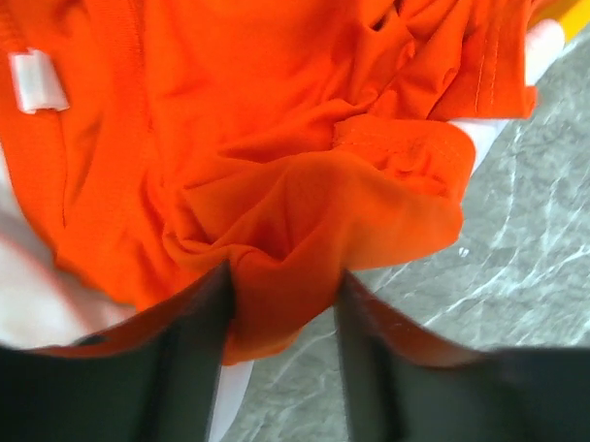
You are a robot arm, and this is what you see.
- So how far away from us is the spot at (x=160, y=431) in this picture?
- I'd say 3.0 inches.
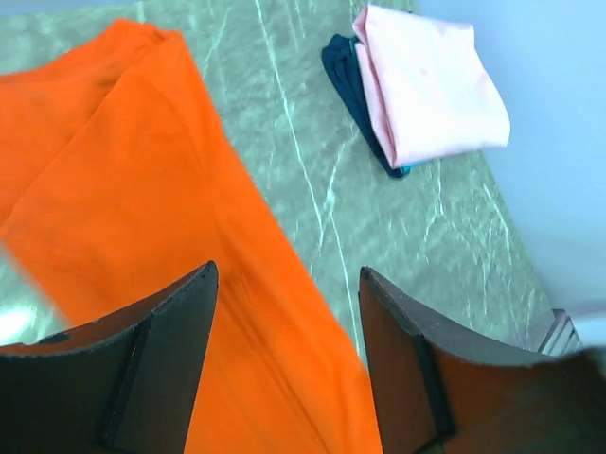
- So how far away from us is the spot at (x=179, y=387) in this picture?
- I'd say 4.2 inches.
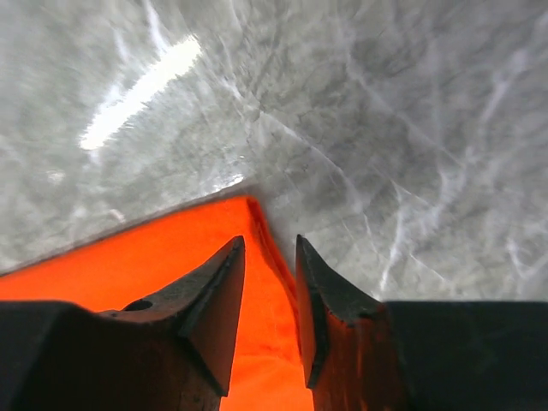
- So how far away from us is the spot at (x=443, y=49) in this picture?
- I'd say 4.8 inches.
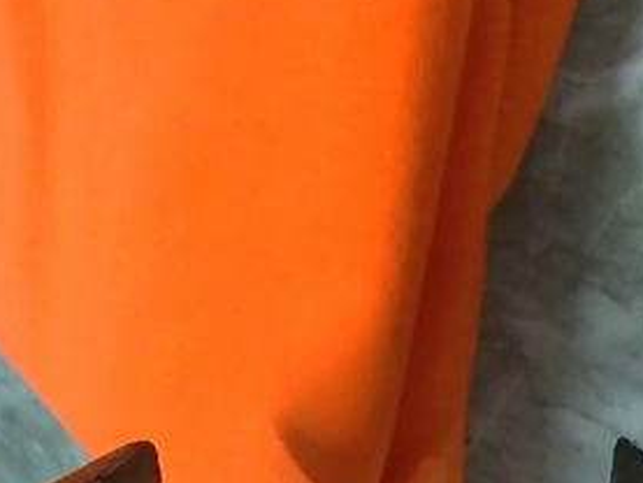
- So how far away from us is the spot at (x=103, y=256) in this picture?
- I'd say 7.3 inches.
